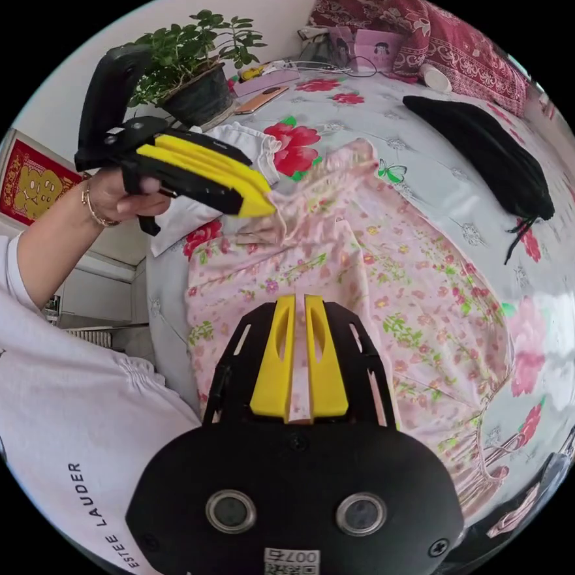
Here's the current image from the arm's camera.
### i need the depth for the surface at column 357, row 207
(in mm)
216 millimetres

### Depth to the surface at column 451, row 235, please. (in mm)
176 millimetres

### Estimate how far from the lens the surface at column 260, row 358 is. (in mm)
76 millimetres

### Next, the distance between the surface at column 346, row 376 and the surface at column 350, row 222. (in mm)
194 millimetres

